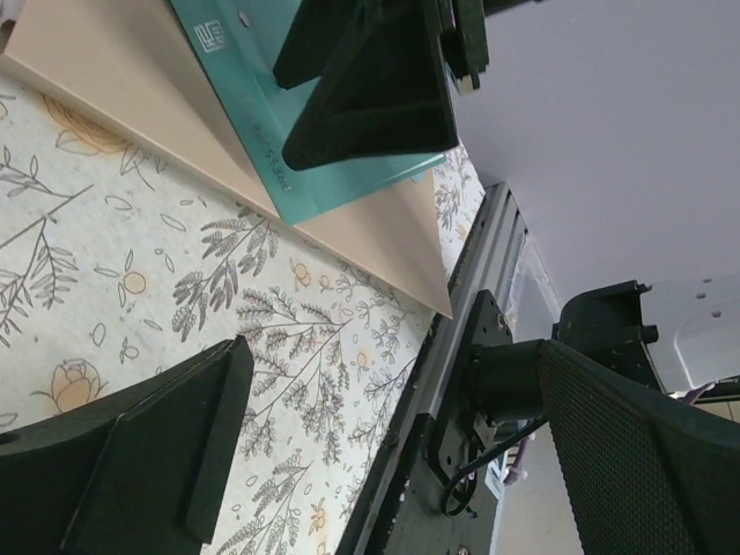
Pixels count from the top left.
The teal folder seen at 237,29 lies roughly 20.7 cm from the fingertips.
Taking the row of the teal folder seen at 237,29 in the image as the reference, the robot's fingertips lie below it.
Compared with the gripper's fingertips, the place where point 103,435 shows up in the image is lower.
